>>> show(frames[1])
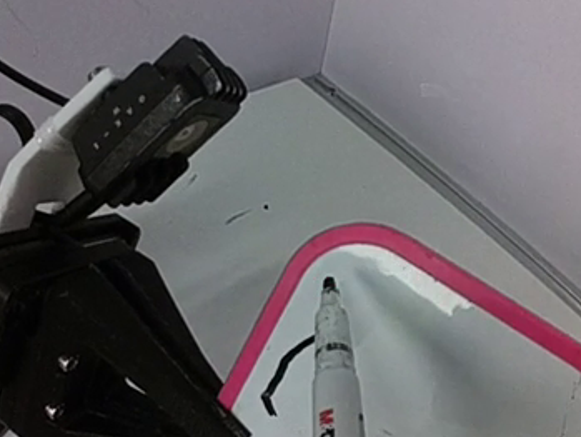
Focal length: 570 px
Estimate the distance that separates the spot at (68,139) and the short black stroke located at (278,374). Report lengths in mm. 98 millimeters
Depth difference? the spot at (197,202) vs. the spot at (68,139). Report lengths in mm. 344 millimeters
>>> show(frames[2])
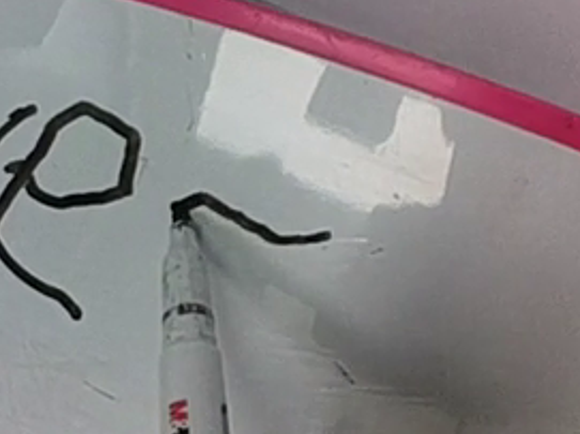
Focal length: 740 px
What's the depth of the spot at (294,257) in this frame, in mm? 136 millimeters
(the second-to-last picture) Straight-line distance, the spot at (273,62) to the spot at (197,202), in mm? 244 millimeters
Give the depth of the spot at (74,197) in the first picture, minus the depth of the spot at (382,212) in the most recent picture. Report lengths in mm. 59 millimeters
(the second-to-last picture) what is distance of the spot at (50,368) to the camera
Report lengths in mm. 170 millimeters
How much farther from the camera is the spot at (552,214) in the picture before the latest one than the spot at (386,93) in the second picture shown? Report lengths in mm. 387 millimeters
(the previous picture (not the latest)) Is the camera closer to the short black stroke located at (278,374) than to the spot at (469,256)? yes
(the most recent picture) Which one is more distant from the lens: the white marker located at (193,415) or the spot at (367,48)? the spot at (367,48)
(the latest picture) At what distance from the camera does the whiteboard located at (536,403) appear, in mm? 128 millimeters
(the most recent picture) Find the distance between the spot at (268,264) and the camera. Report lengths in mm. 138 millimeters
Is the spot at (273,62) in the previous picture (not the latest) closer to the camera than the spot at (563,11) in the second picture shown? no
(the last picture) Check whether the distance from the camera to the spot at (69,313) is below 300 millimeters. yes
